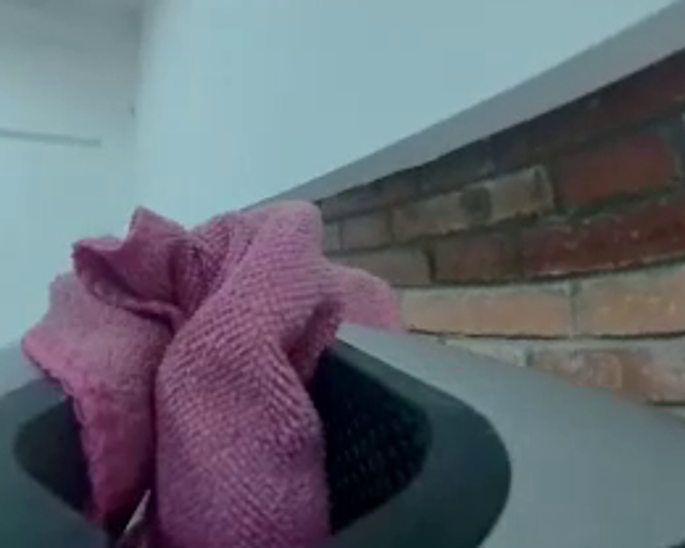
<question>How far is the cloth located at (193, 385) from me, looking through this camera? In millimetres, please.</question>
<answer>80 mm.</answer>
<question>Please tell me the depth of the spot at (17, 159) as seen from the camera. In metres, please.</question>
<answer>1.817 m.</answer>
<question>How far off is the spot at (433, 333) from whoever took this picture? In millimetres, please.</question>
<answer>551 mm.</answer>
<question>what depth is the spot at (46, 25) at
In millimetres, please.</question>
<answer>1794 mm.</answer>
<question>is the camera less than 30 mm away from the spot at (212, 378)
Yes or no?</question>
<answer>No.</answer>
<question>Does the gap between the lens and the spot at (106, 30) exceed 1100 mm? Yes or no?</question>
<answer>Yes.</answer>
